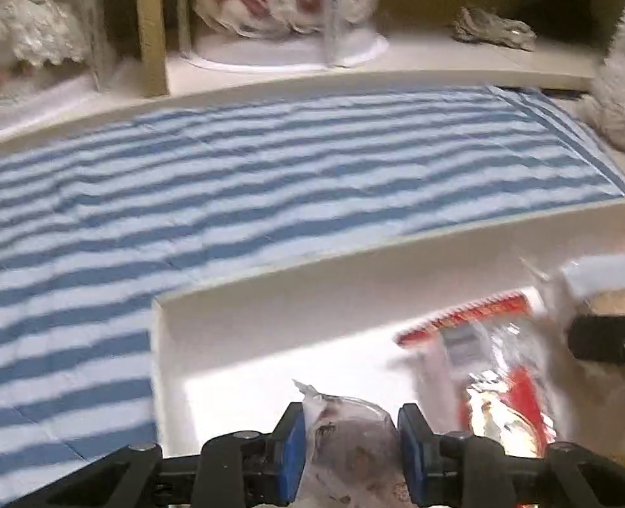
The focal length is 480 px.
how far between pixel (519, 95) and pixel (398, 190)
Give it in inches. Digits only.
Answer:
9.6
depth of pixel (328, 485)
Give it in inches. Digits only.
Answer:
4.9
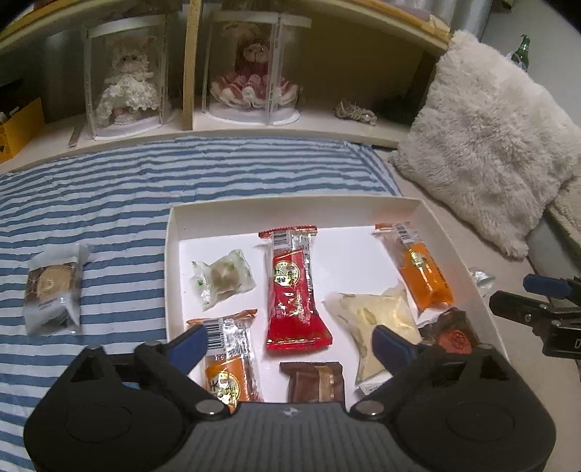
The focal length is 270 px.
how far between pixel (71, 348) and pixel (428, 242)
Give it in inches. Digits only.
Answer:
17.2
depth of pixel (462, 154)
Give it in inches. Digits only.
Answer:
15.1
